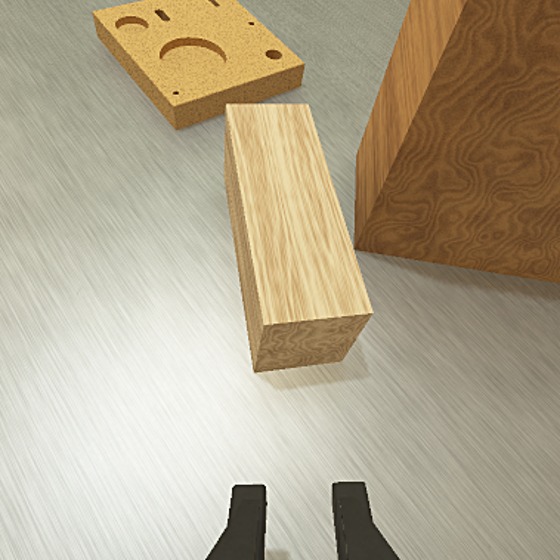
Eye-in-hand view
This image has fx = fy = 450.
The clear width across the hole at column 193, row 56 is 5.0 centimetres.
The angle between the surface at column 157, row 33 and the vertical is 90 degrees.
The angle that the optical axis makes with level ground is 58 degrees.
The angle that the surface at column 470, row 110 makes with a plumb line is 0 degrees.
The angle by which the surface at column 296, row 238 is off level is 0 degrees.
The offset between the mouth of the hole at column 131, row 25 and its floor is 0.6 centimetres.
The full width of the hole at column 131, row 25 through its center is 2.5 centimetres.
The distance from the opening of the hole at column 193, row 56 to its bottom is 0.7 centimetres.
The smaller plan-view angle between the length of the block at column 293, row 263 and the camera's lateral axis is 80 degrees.
